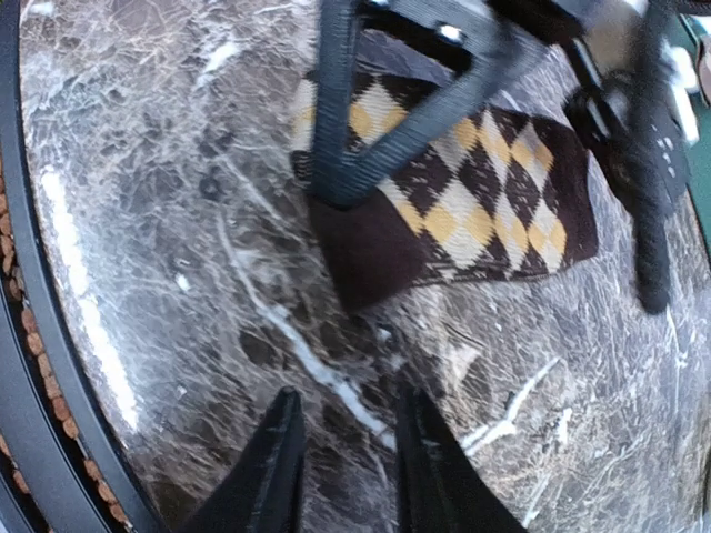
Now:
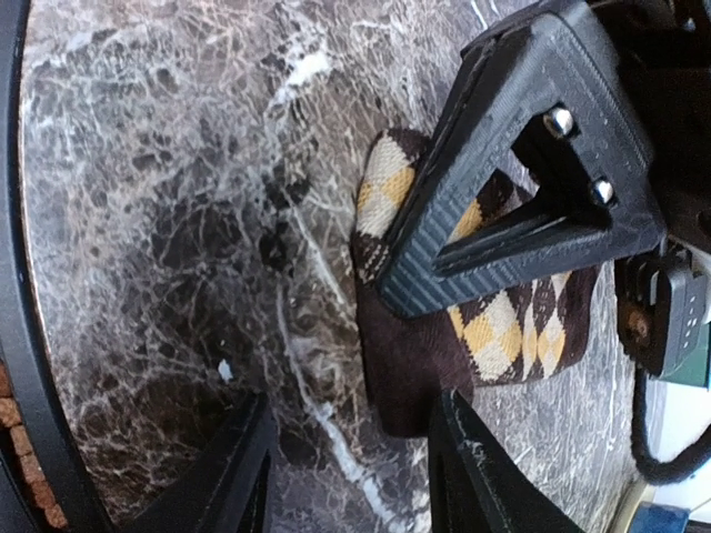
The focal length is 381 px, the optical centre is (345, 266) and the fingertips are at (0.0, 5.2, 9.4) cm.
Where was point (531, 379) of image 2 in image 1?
[529, 271]
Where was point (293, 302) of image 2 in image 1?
[234, 223]
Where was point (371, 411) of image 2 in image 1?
[330, 312]
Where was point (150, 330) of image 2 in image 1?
[124, 259]
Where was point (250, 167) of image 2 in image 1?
[183, 135]
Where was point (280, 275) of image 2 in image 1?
[218, 205]
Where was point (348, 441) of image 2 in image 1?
[309, 342]
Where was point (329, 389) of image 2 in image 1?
[279, 292]
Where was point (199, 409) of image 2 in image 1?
[167, 316]
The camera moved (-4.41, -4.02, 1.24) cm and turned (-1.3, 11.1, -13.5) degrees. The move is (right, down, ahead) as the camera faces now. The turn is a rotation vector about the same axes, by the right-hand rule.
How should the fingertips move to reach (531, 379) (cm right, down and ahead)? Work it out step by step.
In image 1: (529, 271)
Lens distortion: too large to triangulate
Depth by eye: about 15.5 cm
Right of the camera: about 8.5 cm
Down from the camera: about 5.2 cm
From the fingertips = (right, down, depth) - fingertips = (8.5, 5.2, 15.5) - (0.0, 5.2, 9.4) = (8.5, 0.0, 6.1) cm
Would the fingertips close on that exact spot? no
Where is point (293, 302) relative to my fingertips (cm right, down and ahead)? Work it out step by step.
In image 1: (234, 223)
Lens distortion: small
Corrected for the turn = (234, 223) rotated by (1.3, -11.1, 13.5) degrees = (164, 175)
Shift in x = 164 - 293 = -129 px
Pixels from centre = 164 - 345 = -181 px
Depth = (focal length * move right - pixels from centre * move ahead) / shift = (381 * (-4.41) - (-181) * 1.24) / (-129) = (-1680.21 - (-224.44)) / (-129) = -1455.77 / (-129) = 11.3 cm
Right of the camera = (x - centre x) * depth / focal length = (293 - 345) * 11.3 / 381 = -1.5 cm
Down from the camera = (y - centre y) * depth / focal length = (302 - 266) * 11.3 / 381 = 1.1 cm
From the fingertips = (right, down, depth) - fingertips = (-1.5, 1.1, 11.3) - (0.0, 5.2, 9.4) = (-1.5, -4.1, 1.9) cm
Would the fingertips close on that exact spot? no
